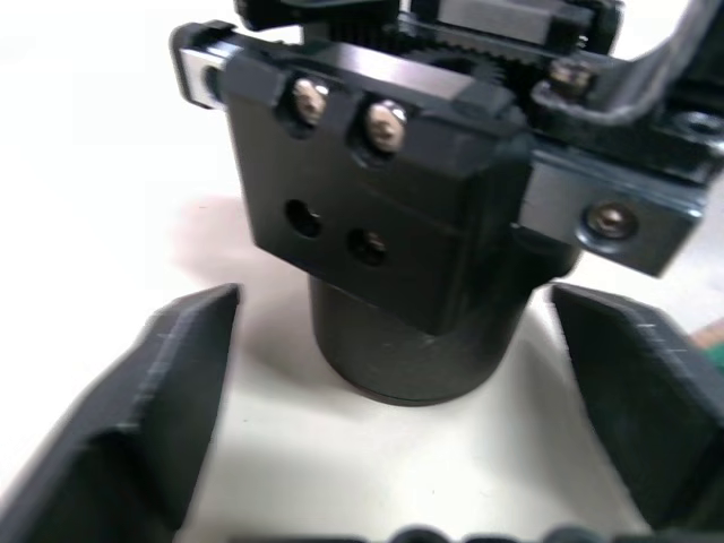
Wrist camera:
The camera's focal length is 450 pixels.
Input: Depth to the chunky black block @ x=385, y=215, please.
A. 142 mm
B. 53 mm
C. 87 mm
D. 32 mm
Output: B
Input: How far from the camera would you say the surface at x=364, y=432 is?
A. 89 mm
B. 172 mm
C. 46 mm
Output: A
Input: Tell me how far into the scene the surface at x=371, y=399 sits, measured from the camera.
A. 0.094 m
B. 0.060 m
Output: A
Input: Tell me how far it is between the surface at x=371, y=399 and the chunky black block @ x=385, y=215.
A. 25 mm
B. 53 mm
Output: B
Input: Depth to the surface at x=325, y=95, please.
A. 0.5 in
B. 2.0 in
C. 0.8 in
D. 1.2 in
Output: B
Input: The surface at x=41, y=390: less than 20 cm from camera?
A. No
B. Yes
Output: B
